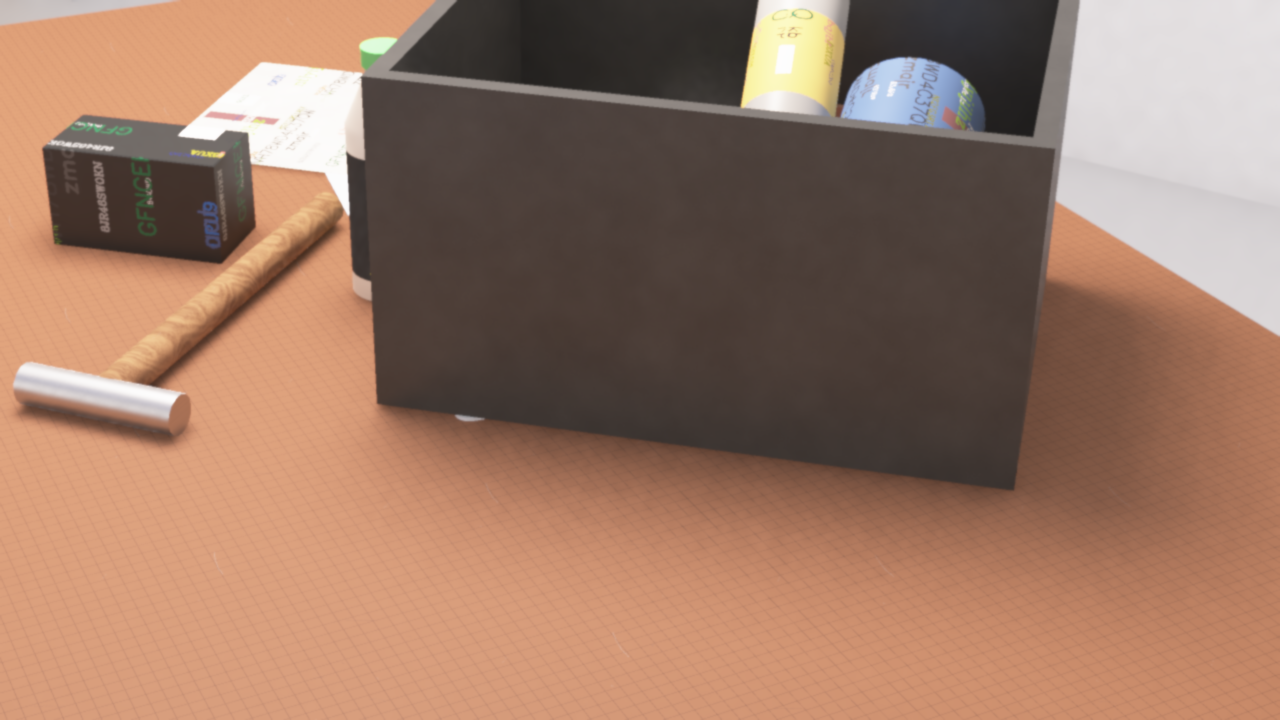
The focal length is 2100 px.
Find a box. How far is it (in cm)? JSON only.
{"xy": [150, 188], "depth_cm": 148.7}
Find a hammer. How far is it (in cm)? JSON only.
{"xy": [174, 338], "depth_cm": 136.0}
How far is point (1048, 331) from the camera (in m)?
1.436
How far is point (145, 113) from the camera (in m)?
1.752
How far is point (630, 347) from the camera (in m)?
1.266
